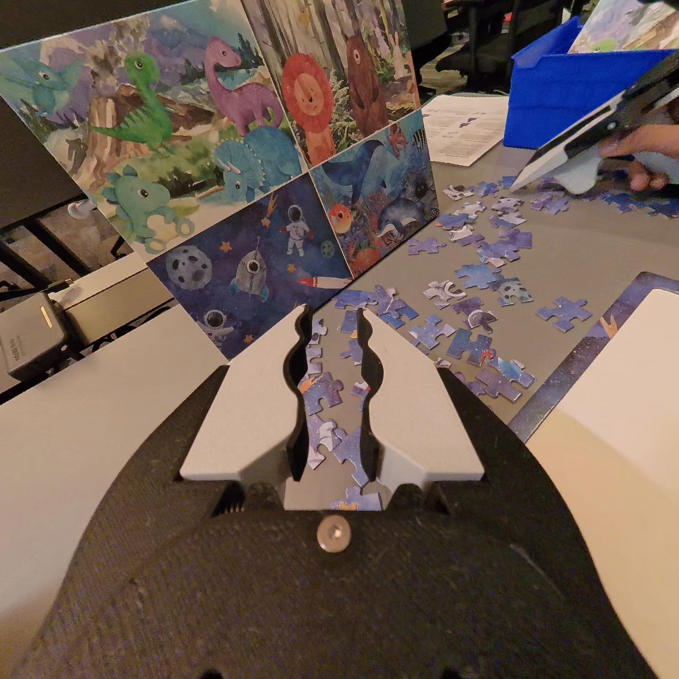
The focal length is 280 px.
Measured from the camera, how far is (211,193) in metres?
0.21

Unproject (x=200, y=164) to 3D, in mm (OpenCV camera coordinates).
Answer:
(-98, -123, 200)

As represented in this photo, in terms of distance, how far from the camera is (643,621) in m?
0.13

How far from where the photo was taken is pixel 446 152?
1.489 feet

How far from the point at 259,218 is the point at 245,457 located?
0.21 meters

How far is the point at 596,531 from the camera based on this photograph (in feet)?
0.50

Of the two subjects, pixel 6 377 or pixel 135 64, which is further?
pixel 6 377

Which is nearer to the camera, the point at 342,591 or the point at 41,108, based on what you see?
the point at 342,591

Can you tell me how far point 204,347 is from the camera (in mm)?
285

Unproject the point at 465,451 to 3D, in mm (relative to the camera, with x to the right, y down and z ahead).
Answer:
(30, 27, 68)

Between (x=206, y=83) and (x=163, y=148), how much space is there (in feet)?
0.17

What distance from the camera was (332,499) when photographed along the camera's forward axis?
184 mm

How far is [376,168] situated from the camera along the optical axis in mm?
284

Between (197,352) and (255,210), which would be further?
(197,352)

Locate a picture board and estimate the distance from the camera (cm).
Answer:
(235, 158), 21.1 cm

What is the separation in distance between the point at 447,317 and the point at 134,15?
290mm

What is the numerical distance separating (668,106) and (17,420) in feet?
2.18

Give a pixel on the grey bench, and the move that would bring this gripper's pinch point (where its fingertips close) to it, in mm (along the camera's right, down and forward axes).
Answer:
[587, 257], offset (238, -64, 120)

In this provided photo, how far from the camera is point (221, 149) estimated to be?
0.20 metres
